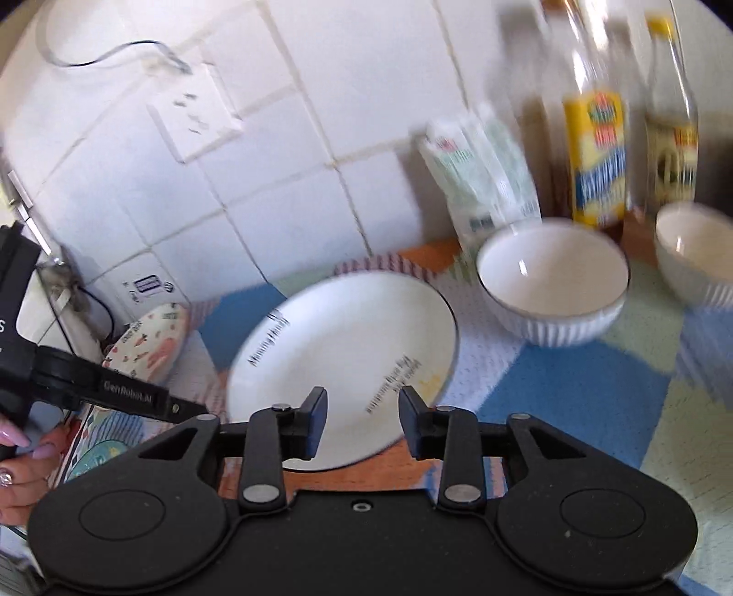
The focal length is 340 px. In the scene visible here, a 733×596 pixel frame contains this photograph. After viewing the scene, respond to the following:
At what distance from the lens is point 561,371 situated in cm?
21.7

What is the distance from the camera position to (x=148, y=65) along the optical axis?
0.800 feet

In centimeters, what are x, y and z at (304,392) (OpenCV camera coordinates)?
(-4.6, 6.0, 27.6)

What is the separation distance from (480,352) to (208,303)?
14.96 inches

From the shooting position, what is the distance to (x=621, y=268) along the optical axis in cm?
19.1

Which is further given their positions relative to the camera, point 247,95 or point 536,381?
point 247,95

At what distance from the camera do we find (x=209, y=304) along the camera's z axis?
461 mm

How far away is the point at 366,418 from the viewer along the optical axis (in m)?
0.242

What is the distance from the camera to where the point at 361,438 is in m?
0.219

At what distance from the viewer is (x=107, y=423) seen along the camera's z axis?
1.188 feet

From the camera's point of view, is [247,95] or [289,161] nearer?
[247,95]

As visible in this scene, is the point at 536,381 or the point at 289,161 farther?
the point at 289,161

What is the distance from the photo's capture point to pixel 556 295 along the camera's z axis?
243 millimetres

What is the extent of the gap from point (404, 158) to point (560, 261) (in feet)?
0.605

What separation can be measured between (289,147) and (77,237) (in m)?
0.409

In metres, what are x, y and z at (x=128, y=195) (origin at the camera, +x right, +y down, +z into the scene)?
(-0.316, -0.168, 0.363)

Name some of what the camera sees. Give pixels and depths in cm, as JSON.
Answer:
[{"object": "white packet", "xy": [481, 169], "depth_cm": 27.9}, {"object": "wall socket", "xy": [197, 119], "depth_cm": 29.4}]

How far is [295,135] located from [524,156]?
0.234m
